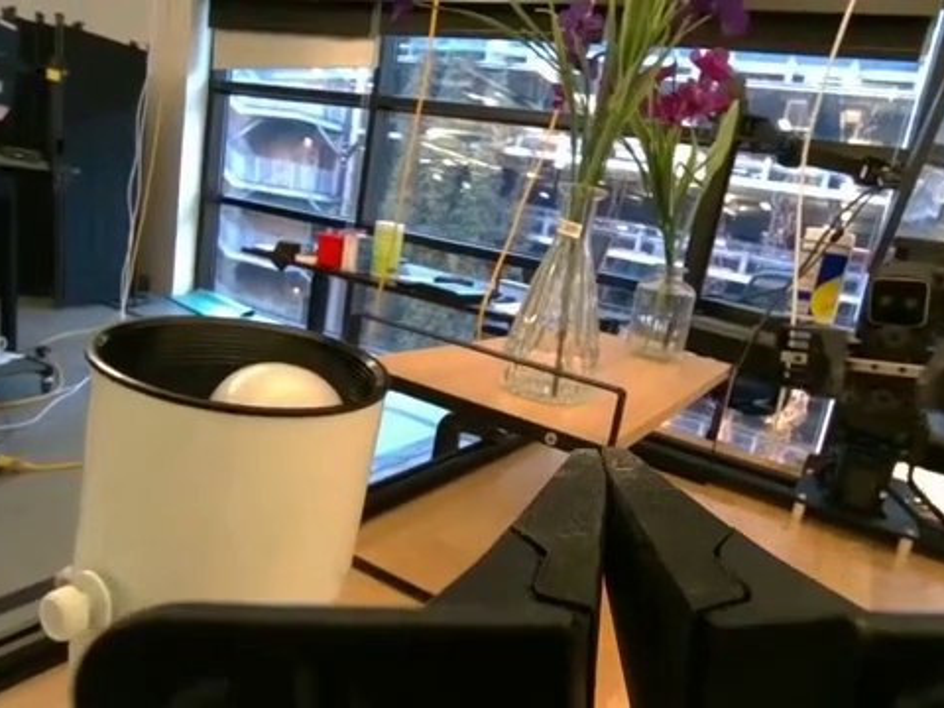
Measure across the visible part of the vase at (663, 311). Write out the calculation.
Actual size ≈ 6.1 cm
Edges: (634, 305), (691, 318)
Size in pixels = √((691 − 634)² + (318 − 305)²) = 58 px
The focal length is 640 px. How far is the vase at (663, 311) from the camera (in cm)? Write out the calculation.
Distance from the camera = focal length × actual size ÷ size in pixels = 640 × 6.1 ÷ 58 = 67.3 cm
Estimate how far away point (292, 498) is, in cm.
22.0
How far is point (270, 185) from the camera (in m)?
4.110
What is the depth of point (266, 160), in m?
4.105
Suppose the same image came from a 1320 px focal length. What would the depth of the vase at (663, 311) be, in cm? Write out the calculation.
Distance from the camera = focal length × actual size ÷ size in pixels = 1320 × 6.1 ÷ 58 = 138.8 cm
